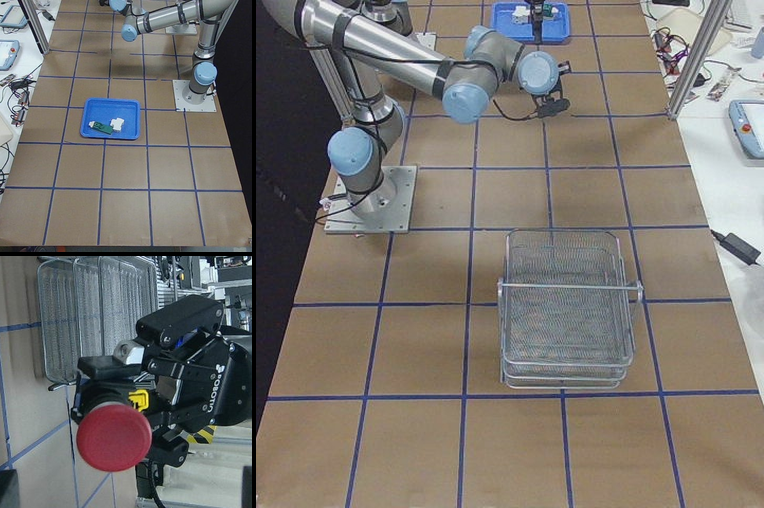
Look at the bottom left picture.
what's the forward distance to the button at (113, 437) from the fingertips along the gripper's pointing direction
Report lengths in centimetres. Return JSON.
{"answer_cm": 5}
